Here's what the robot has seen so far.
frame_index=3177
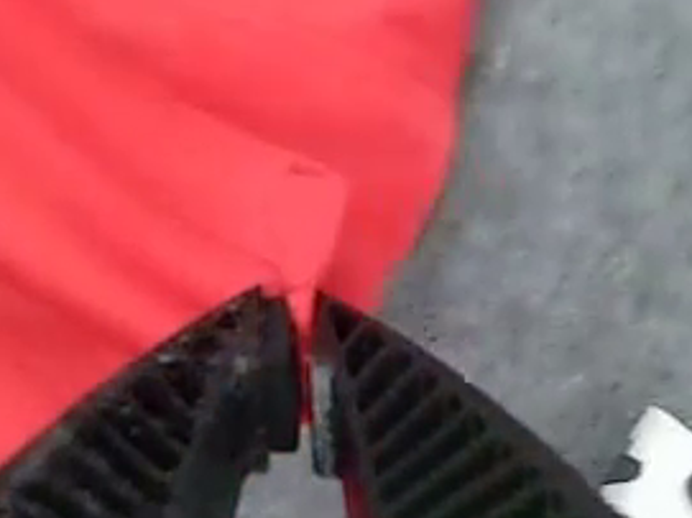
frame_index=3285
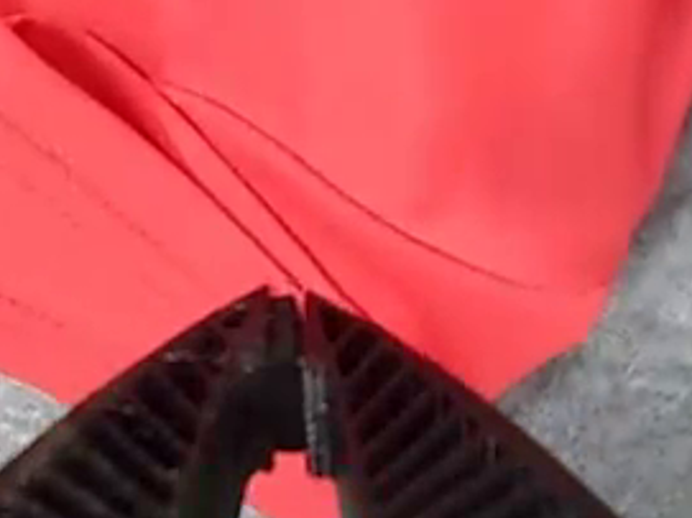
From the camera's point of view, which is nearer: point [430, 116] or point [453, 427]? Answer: Point [453, 427].
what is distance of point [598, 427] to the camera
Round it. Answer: 21 centimeters.
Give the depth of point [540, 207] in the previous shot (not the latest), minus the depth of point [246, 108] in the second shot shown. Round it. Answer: 6 centimeters.
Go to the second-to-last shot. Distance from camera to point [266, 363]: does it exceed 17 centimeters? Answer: No.
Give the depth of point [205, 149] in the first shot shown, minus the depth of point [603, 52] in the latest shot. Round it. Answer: 3 centimeters.
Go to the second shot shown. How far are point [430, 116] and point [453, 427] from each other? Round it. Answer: 7 centimeters.
